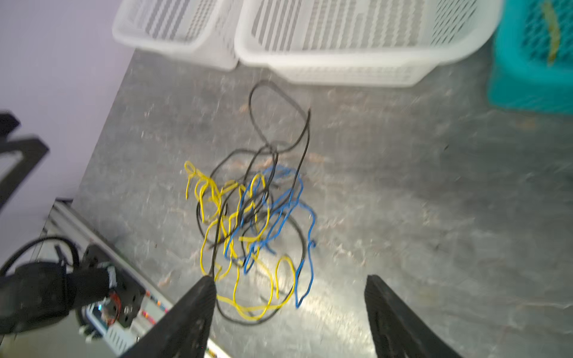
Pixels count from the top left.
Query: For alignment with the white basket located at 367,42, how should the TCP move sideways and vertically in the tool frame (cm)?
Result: Roughly 11.9 cm to the right and 11.4 cm up.
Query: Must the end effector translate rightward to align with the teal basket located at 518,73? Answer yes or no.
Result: Yes
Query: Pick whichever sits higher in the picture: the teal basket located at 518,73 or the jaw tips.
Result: The teal basket located at 518,73 is higher in the picture.
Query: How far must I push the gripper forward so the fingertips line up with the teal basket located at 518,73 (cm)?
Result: 10.0 cm in the pointing direction.
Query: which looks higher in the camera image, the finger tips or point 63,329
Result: The finger tips are higher in the camera image.
